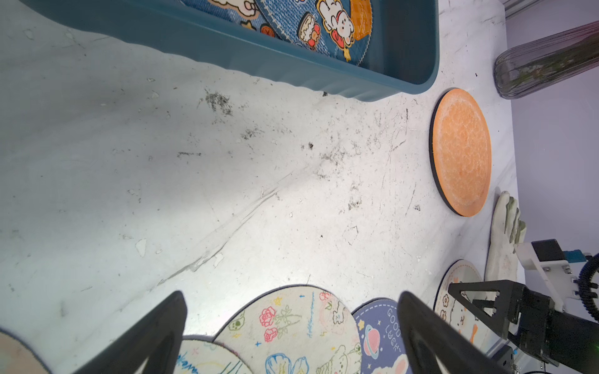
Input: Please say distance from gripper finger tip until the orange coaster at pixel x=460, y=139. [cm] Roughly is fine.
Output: 42
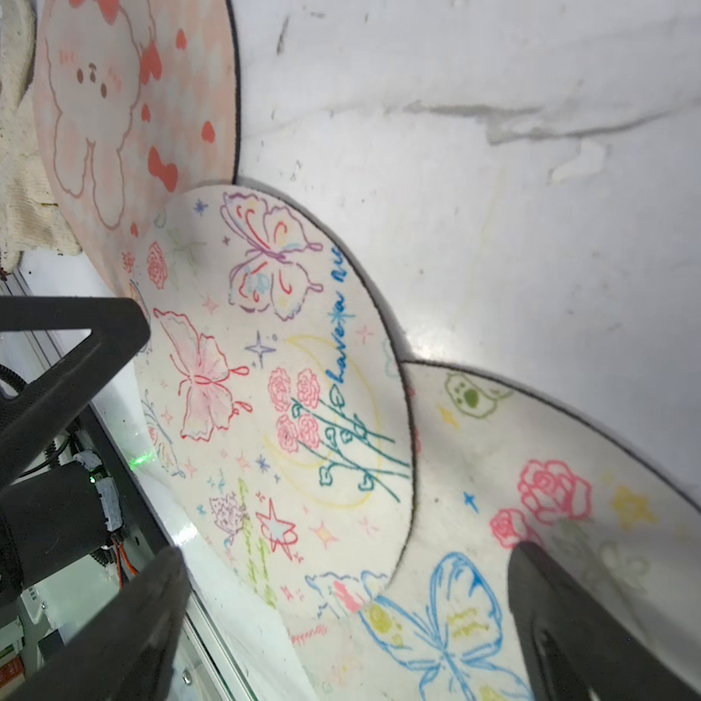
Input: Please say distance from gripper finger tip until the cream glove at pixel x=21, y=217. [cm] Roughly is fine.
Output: 31
